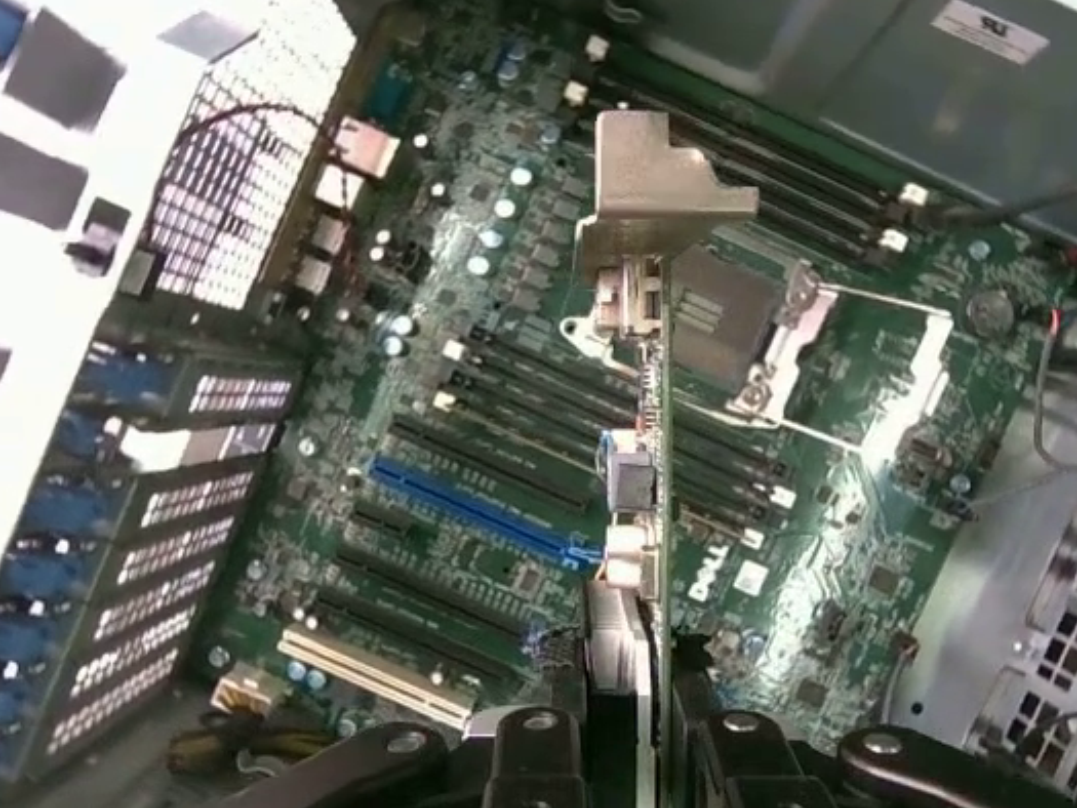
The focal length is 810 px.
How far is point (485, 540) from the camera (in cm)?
34.7
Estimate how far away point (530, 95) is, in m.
0.341
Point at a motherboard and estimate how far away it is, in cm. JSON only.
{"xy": [856, 345], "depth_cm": 34.5}
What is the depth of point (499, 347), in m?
0.338
